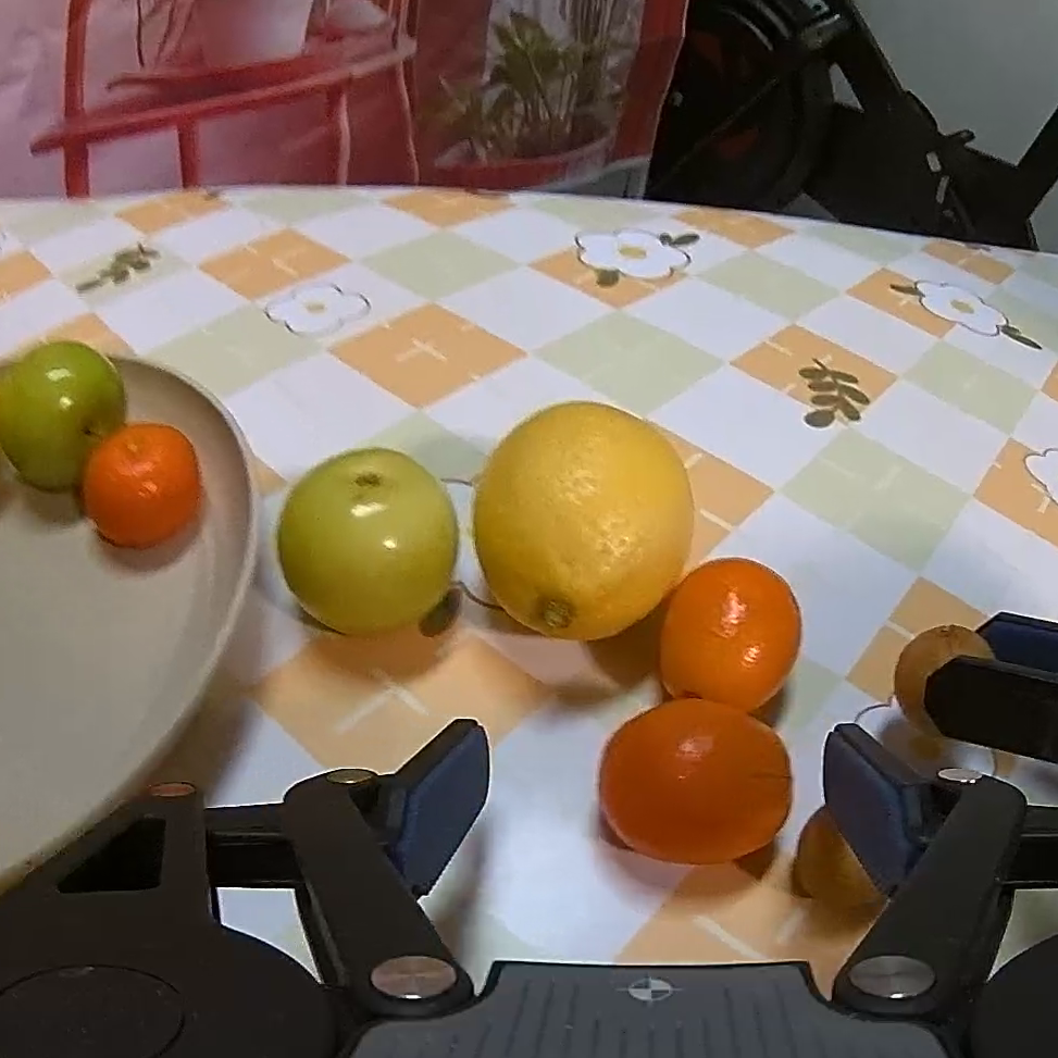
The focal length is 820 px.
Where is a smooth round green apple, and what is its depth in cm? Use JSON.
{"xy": [368, 538], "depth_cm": 18.3}
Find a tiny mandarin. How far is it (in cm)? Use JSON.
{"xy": [142, 484], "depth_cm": 19.2}
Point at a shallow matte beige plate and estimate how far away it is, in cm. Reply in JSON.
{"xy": [77, 682], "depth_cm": 17.0}
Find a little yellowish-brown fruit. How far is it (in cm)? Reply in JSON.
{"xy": [828, 864], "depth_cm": 16.9}
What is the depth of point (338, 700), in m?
0.191
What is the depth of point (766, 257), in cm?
40.7
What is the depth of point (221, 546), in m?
0.204
